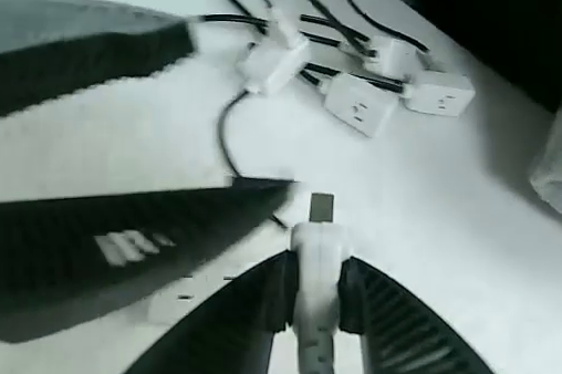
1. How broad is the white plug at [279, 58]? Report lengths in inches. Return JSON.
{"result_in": 1.5}
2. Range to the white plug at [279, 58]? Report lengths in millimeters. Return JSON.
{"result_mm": 365}
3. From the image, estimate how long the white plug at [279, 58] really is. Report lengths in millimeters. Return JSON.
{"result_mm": 57}
